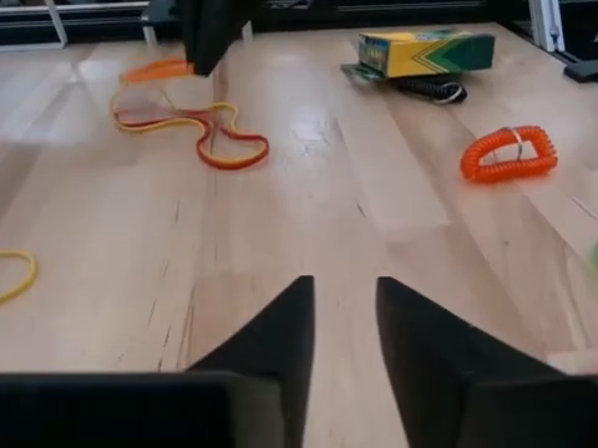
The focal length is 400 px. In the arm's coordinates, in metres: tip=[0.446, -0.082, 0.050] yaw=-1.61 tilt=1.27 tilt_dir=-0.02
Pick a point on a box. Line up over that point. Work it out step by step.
Box: at (405, 54)
Spot straight below the gripper: (347, 404)
Error right in the picture ≈ 0.065 m
Error up in the picture ≈ 0.268 m
Picture right, in the arm's axes = (cos(yaw), sin(yaw)) = (cos(-1.61), sin(-1.61)) = (-0.039, -0.999)
Picture up, in the arm's axes = (-sin(yaw), cos(yaw)) = (0.999, -0.039)
Move = error right × picture right + error up × picture up = 0.065 × (-0.039, -0.999) + 0.268 × (0.999, -0.039) = (0.265, -0.075) m
Target = tip + move = (0.446, -0.082) + (0.265, -0.075) = (0.711, -0.157) m
Distance to move = √(0.265² + (-0.075)²) = 0.275 m
Lined up already (within 0.02 m)? 0.275 ≥ 0.02, so no
